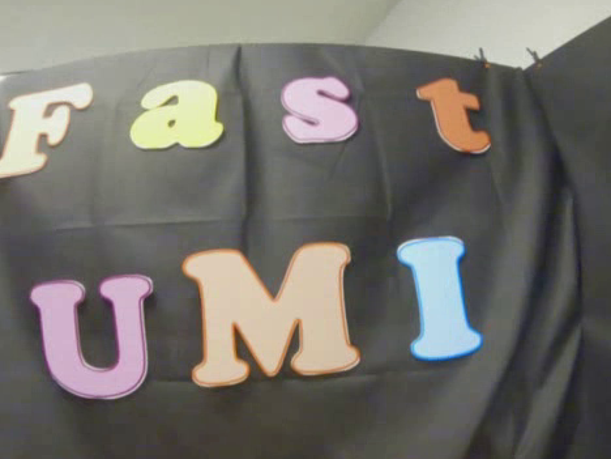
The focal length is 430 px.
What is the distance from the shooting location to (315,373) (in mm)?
807

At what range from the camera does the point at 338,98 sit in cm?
105.9

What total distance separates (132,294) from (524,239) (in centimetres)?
89.5

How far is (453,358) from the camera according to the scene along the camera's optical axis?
32.81 inches

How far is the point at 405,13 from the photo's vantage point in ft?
6.779

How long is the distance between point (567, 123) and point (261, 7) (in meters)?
1.851

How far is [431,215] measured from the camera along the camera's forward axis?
0.954 m

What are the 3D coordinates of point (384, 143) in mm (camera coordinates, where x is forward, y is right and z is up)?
(1012, 193, 244)

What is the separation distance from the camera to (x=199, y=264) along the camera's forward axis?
2.850 feet

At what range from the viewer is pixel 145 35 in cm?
213.2

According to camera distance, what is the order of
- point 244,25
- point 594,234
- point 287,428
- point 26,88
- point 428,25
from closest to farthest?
point 287,428 → point 594,234 → point 26,88 → point 428,25 → point 244,25

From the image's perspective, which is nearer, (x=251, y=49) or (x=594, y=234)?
(x=594, y=234)

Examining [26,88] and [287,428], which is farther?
[26,88]

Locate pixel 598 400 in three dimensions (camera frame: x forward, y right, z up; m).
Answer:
(0.747, 0.710, -0.401)

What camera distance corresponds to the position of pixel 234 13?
7.063 feet

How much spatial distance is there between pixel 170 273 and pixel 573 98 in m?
1.178

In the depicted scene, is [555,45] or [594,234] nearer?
[594,234]

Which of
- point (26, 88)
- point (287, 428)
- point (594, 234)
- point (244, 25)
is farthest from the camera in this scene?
point (244, 25)

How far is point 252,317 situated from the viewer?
838 millimetres

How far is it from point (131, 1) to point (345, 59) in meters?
1.519

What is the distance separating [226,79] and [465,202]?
2.270 ft

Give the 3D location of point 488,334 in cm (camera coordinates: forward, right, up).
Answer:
(84.7, 40.7, -24.0)

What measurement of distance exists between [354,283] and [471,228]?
32.4cm
